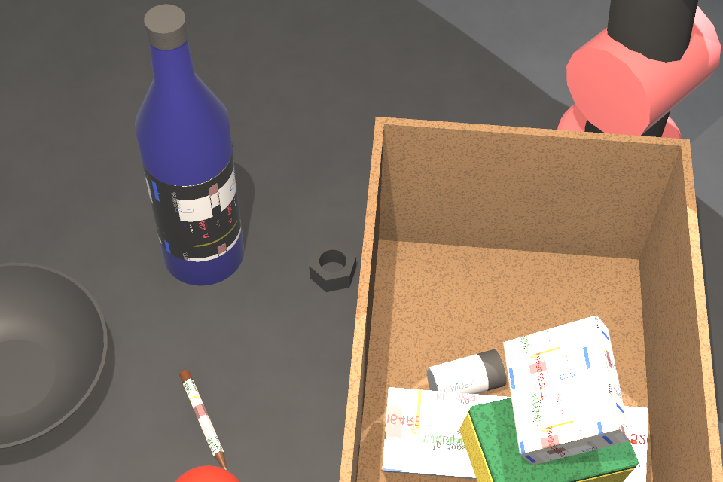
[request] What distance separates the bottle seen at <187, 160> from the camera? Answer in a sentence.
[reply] Seen from the camera, the bottle seen at <187, 160> lies at a depth of 938 mm.
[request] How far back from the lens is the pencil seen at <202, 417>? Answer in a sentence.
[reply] The pencil seen at <202, 417> lies at roughly 1001 mm from the camera.
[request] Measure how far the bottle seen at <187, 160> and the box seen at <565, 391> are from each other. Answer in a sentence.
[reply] The bottle seen at <187, 160> and the box seen at <565, 391> are 344 mm apart.
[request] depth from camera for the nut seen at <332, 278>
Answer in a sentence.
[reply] Relative to the camera, the nut seen at <332, 278> sits at a depth of 1070 mm.
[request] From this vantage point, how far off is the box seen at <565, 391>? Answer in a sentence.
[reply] The z-distance from the camera to the box seen at <565, 391> is 850 mm.
